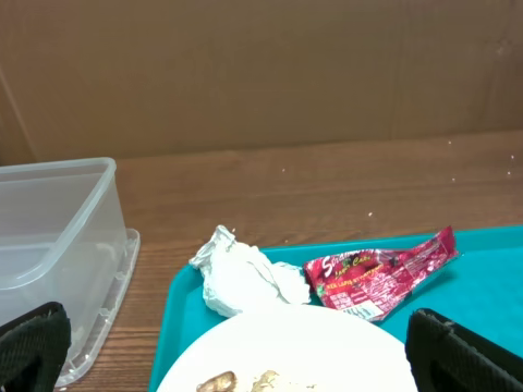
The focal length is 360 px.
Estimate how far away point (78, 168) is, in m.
0.363
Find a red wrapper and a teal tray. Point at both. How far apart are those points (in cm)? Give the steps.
Red wrapper: at (363, 281), depth ≈ 30.7 cm
Teal tray: at (508, 290), depth ≈ 29.7 cm
Difference across the image ≈ 12.0 cm
Depth difference = 30.7 - 29.7 = 1.0 cm
Total distance = √(difference across the image² + depth difference²) = √(12.0² + 1.0²) = 12.0 cm
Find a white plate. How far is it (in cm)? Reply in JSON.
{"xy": [315, 343], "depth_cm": 25.5}
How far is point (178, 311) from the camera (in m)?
0.305
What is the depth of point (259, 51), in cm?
54.0
